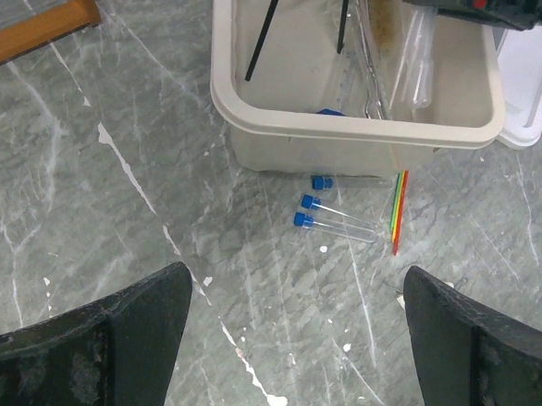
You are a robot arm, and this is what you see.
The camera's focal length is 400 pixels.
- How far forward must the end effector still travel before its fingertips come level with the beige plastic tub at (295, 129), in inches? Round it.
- Roughly 5 in
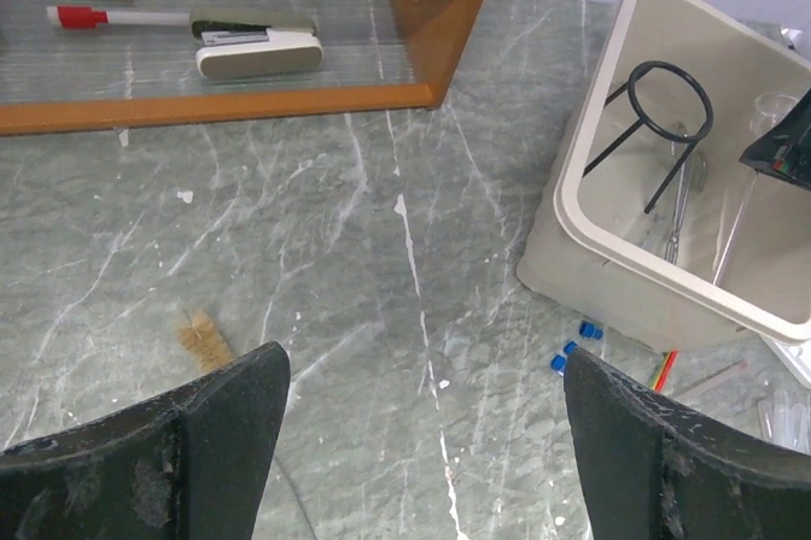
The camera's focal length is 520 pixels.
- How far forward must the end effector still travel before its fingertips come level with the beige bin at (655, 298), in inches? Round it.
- Roughly 6 in
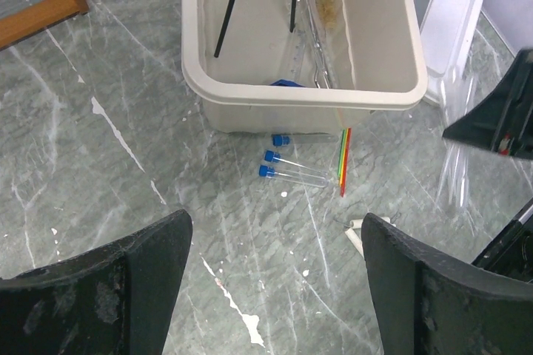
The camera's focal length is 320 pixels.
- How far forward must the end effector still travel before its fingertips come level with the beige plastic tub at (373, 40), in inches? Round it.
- Roughly 11 in
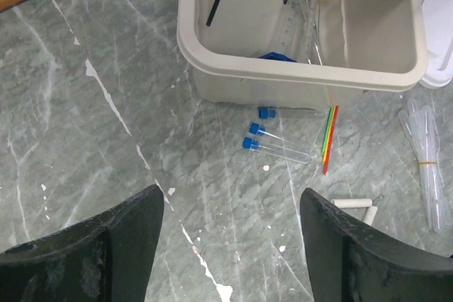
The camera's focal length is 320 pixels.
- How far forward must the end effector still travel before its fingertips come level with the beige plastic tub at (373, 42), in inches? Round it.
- Roughly 9 in
